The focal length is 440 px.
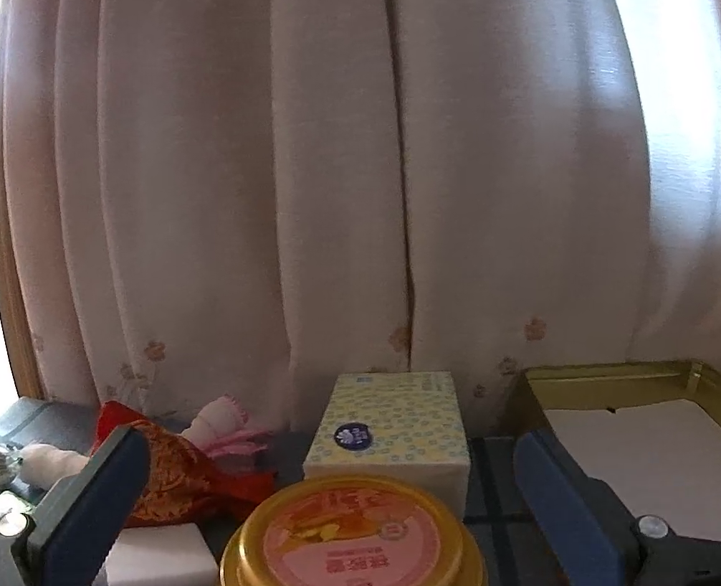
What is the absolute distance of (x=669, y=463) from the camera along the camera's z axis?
10.04 inches

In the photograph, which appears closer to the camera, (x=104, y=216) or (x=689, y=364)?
(x=104, y=216)

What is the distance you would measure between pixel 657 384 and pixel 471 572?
291 mm

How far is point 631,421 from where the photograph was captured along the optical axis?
0.32 metres

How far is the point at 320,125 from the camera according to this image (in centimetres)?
28.8

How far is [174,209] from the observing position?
30.3 centimetres

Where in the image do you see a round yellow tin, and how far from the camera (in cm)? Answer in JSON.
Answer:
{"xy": [352, 556], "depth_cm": 15.7}

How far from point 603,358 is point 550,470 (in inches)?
11.75

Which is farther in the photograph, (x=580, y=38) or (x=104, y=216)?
(x=104, y=216)

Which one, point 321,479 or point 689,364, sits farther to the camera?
point 689,364

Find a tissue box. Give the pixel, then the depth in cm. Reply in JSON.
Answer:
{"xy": [392, 441], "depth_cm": 24.5}

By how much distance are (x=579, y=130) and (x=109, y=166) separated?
0.34m

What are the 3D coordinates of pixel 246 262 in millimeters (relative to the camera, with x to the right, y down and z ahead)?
(-86, -24, 326)

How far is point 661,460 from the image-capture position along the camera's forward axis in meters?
0.26

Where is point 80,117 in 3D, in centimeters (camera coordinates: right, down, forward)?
(-21.7, -14.0, 27.6)

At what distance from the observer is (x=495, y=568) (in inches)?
7.84

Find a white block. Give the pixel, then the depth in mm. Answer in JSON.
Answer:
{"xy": [163, 570], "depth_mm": 162}

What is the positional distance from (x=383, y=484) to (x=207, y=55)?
0.30m

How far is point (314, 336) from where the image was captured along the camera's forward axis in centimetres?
33.6

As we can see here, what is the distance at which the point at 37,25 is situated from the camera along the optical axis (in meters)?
0.25
